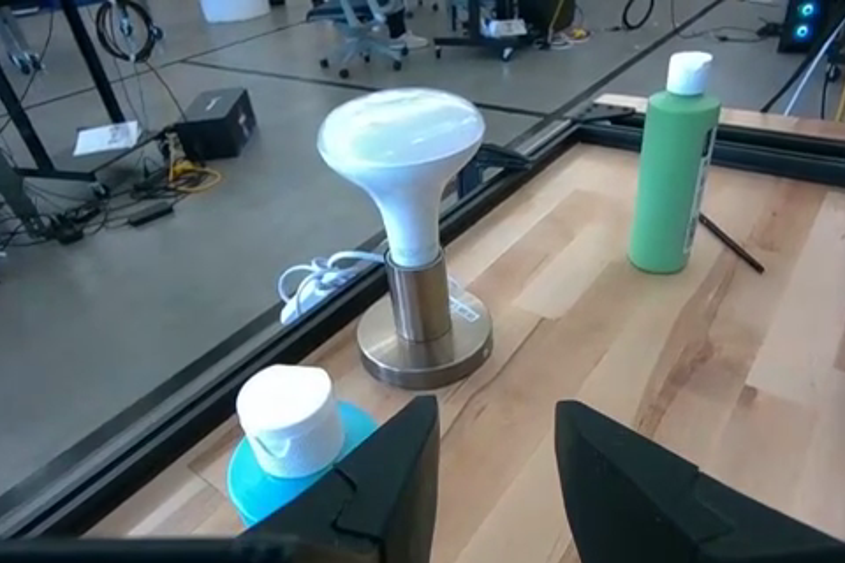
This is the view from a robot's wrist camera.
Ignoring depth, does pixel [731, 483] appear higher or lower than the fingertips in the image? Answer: lower
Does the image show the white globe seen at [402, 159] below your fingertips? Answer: no
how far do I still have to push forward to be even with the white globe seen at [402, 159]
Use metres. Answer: 0.208 metres
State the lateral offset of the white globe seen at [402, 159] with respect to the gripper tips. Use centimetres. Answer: left: 3.3 centimetres
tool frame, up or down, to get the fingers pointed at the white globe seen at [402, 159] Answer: up
